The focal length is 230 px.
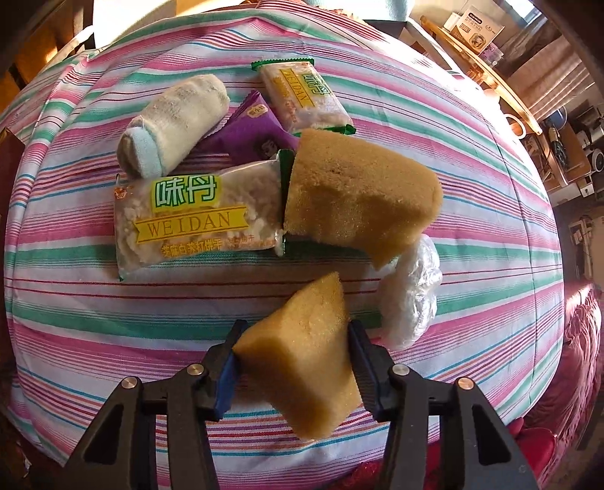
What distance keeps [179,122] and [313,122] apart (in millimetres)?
92

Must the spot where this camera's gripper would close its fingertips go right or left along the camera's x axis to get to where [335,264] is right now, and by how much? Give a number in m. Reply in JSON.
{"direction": "right", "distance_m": 0.023}

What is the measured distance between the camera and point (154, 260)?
0.104m

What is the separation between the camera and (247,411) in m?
0.113

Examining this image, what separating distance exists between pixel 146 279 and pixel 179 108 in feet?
0.327

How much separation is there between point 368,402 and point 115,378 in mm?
144

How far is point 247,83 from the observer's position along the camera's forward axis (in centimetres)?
16.0

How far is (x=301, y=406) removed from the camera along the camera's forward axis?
8.9 centimetres

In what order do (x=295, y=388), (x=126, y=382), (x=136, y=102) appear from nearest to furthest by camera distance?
(x=126, y=382) < (x=295, y=388) < (x=136, y=102)

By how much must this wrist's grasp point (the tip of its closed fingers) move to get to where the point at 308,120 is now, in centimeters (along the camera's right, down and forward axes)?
(0.7, -13.9, 1.4)

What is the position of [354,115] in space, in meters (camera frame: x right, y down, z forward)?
(0.052, -0.135, 0.175)

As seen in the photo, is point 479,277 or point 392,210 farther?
point 479,277

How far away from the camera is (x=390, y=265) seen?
150 mm

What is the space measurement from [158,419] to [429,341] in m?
0.191

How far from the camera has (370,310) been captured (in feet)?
0.461

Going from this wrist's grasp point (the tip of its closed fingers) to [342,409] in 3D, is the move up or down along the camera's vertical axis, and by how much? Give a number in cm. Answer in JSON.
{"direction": "down", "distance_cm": 3.4}

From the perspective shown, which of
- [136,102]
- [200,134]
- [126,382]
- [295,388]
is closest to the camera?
[126,382]

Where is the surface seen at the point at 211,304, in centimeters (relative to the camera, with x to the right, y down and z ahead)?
(-4.8, 2.3, 12.3)

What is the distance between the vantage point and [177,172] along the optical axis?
13.3cm

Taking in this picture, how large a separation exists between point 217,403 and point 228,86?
22.7 cm

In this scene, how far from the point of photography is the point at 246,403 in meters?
0.114

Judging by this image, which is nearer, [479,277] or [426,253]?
[426,253]

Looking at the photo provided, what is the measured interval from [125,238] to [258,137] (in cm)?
9.3

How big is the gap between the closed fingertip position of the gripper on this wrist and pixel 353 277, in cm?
4.7

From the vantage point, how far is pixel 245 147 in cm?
11.9

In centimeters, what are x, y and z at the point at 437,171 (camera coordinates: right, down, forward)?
(13.8, -9.0, 18.4)
